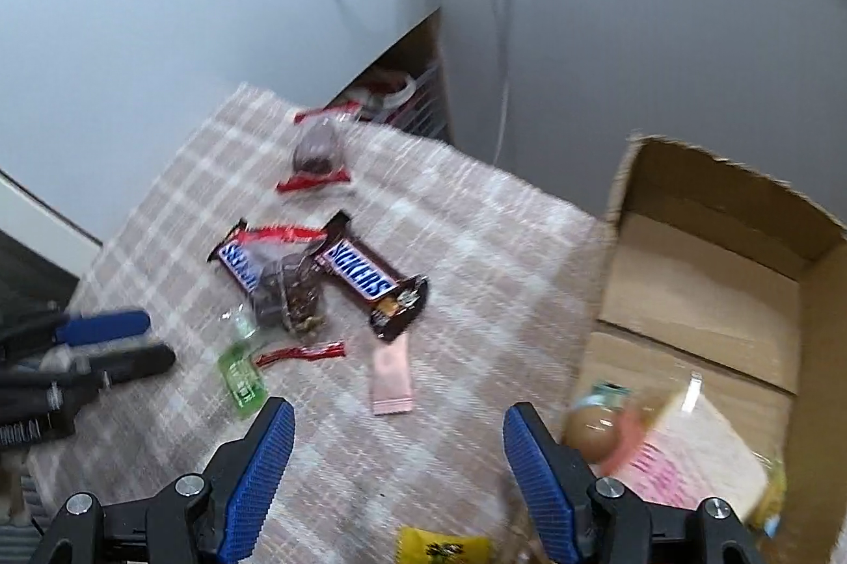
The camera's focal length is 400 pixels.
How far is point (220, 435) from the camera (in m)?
0.225
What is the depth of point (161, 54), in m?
0.280
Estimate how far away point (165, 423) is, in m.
0.234
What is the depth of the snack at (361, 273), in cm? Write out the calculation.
Actual size ≈ 7.0 cm
Endpoints: (324, 242), (415, 318)
Apparent size = √((415 - 324)² + (318 - 242)²) = 119 px
Distance from the camera = focal length · actual size / apparent size = 400 · 7.0 / 119 = 23.5 cm
